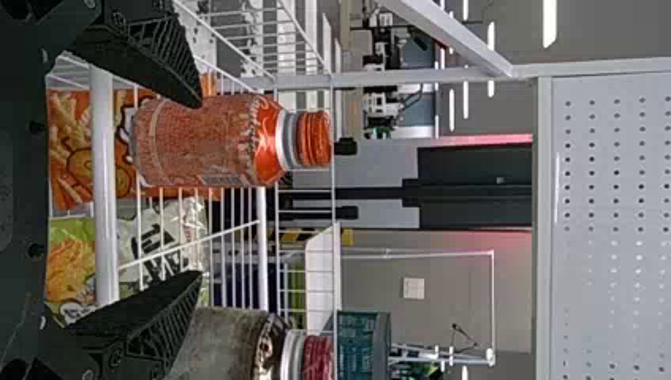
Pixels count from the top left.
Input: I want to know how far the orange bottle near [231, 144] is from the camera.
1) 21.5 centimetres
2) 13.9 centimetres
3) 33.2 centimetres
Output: 1
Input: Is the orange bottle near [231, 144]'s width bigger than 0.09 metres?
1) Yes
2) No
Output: 2
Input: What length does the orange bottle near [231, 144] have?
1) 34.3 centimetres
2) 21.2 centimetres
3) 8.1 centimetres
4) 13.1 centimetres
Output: 4
